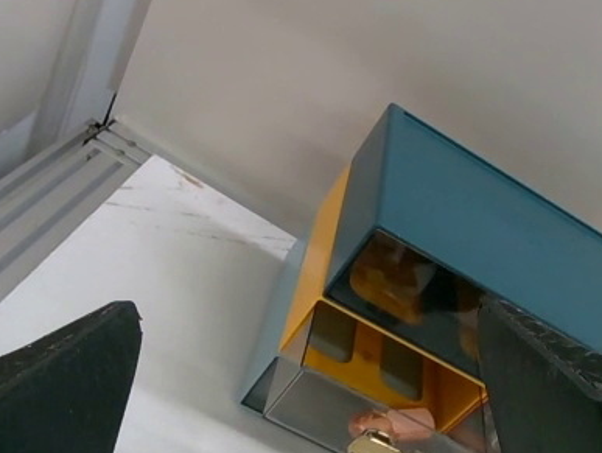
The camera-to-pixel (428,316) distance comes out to 45.2 cm.
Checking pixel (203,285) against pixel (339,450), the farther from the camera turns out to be pixel (203,285).
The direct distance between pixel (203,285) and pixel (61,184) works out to 19.2 cm.
